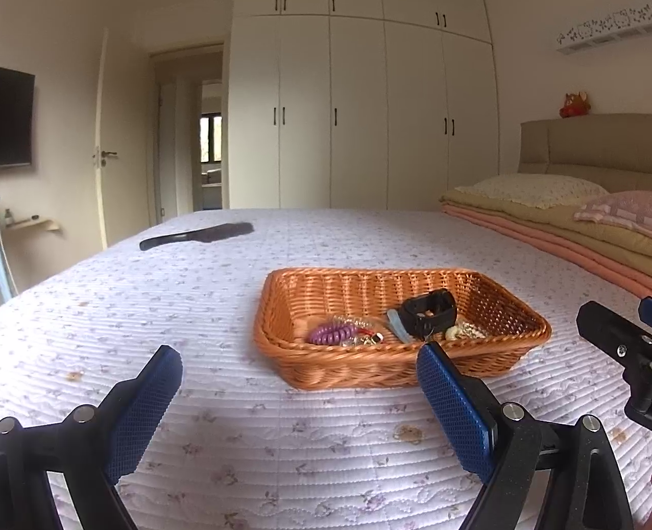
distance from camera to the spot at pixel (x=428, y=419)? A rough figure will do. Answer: 23cm
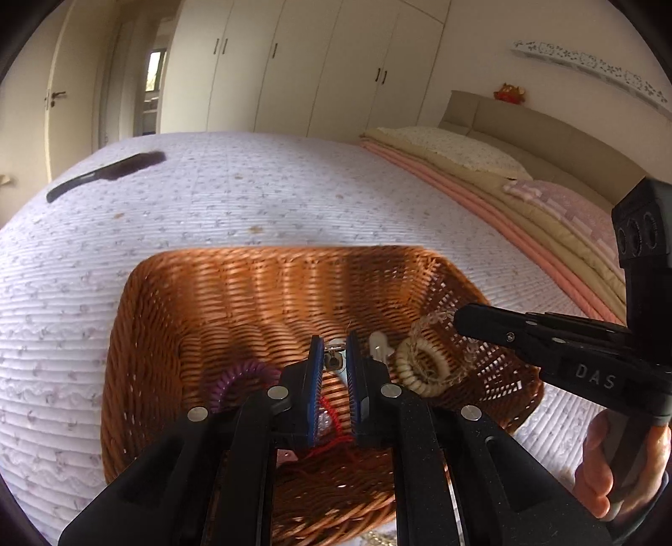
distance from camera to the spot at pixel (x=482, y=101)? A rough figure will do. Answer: 117cm
